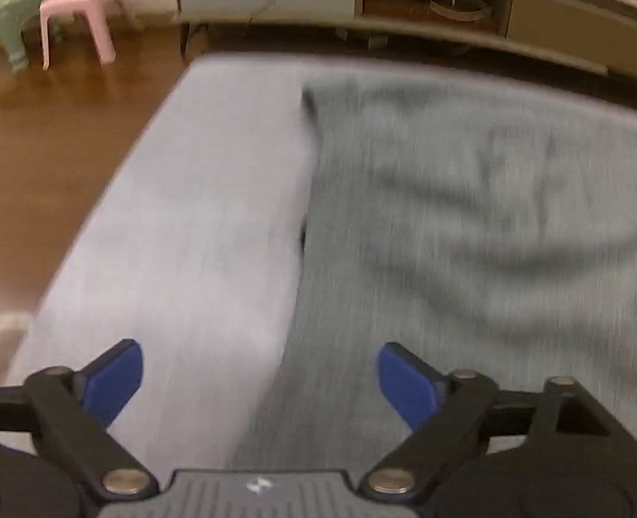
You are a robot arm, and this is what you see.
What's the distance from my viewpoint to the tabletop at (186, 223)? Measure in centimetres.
27.9 centimeters
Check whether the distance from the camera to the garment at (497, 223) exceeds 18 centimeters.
yes
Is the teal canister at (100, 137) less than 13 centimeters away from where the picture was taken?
not in the image
